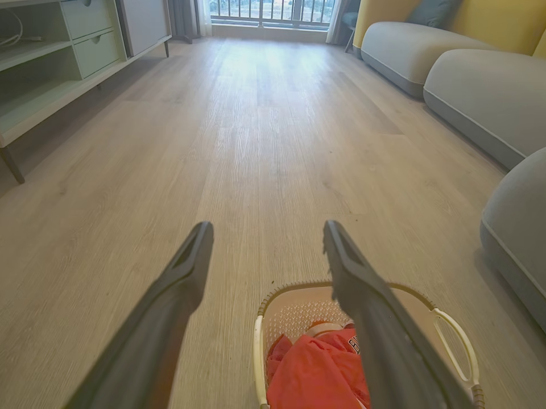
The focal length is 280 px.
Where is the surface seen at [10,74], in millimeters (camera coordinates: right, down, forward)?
(-1125, -559, 1125)

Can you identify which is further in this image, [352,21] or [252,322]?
[352,21]

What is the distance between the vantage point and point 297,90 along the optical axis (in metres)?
1.839

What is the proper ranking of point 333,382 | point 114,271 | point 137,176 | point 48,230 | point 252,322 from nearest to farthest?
point 333,382 < point 252,322 < point 114,271 < point 48,230 < point 137,176

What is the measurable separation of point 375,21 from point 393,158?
2106mm

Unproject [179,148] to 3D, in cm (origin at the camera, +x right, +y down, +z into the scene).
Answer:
(-39.0, -23.4, 114.4)

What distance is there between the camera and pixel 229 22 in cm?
336.3

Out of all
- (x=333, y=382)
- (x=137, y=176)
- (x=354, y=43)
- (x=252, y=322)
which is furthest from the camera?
(x=354, y=43)

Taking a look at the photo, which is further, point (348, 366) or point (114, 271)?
point (114, 271)

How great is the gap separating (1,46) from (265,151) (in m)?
1.014

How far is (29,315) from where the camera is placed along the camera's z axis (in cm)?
57.9

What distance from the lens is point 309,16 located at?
3.445 m

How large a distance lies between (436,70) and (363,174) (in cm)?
98.6

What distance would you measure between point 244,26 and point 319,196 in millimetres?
3234

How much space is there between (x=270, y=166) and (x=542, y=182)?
0.782m

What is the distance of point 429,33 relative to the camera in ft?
6.066

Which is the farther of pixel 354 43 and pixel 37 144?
pixel 354 43

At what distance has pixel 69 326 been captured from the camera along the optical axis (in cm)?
56.6

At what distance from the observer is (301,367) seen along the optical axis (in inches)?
17.31

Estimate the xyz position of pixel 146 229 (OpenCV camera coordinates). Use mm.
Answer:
(-358, 71, 784)

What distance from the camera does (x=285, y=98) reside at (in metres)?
1.699

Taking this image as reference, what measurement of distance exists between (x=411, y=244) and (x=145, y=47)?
1914mm

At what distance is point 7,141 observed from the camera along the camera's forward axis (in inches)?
31.04
